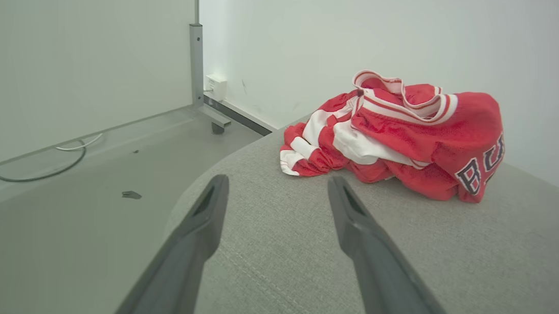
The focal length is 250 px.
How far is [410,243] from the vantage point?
10.05 inches

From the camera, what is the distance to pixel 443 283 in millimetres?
226

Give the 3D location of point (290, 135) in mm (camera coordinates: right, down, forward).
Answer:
(15, -29, 349)

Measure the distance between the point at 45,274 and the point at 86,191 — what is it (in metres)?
0.26

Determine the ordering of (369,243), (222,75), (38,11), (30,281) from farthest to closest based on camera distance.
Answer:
1. (222,75)
2. (38,11)
3. (30,281)
4. (369,243)

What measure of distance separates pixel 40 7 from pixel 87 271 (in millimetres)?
590

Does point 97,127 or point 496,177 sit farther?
point 97,127

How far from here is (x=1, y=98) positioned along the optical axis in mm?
521

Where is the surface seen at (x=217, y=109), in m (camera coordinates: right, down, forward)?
(-0.281, -0.218, 1.139)

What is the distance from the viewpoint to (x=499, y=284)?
0.23 metres

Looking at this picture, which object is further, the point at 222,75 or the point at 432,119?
the point at 222,75

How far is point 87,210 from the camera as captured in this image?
1.923 feet

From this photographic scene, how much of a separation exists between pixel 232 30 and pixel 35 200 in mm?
835

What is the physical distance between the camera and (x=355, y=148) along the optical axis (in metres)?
0.28

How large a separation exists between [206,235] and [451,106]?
25.4 centimetres

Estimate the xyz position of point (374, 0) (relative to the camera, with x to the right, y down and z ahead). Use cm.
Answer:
(24.6, -40.7, 67.0)

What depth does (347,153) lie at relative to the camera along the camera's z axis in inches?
11.61

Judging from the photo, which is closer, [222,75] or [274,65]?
[274,65]

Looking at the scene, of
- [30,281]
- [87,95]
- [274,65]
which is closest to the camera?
[30,281]

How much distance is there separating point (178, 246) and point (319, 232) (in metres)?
0.21

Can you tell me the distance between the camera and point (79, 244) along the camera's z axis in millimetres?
502

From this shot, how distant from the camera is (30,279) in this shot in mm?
419

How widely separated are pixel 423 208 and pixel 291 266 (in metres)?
0.18
